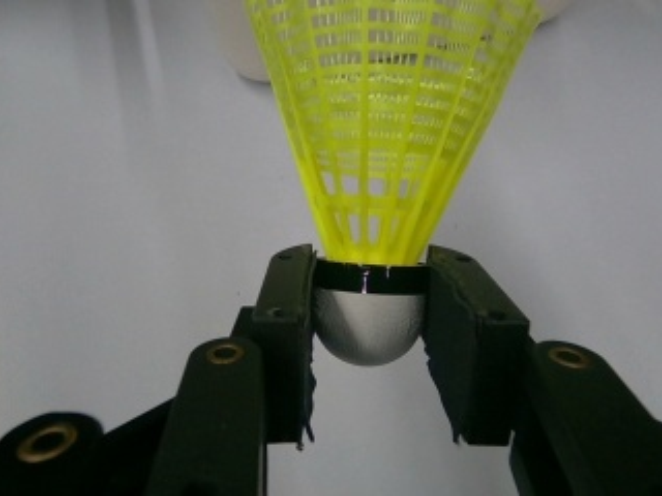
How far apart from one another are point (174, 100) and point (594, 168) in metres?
0.266

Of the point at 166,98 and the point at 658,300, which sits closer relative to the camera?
the point at 658,300

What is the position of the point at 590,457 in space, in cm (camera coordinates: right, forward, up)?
(2.9, 5.0, -2.3)

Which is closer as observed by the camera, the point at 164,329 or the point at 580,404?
the point at 580,404

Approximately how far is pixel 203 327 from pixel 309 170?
176mm

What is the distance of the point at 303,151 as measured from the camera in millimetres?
79

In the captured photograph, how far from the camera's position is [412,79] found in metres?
0.070

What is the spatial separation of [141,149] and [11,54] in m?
0.127

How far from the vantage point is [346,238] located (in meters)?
0.081

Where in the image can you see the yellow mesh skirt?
(394, 114)

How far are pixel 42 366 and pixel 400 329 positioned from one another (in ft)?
0.709

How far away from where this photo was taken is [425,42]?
0.225 feet

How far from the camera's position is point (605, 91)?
0.974 feet

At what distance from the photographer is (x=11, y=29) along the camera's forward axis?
309mm

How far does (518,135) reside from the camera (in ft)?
0.926

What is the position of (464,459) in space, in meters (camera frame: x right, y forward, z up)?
(0.062, 0.210, -0.099)

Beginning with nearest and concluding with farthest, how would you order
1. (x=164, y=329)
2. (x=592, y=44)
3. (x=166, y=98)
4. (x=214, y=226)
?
(x=164, y=329) < (x=214, y=226) < (x=166, y=98) < (x=592, y=44)

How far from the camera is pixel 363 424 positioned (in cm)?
21.6
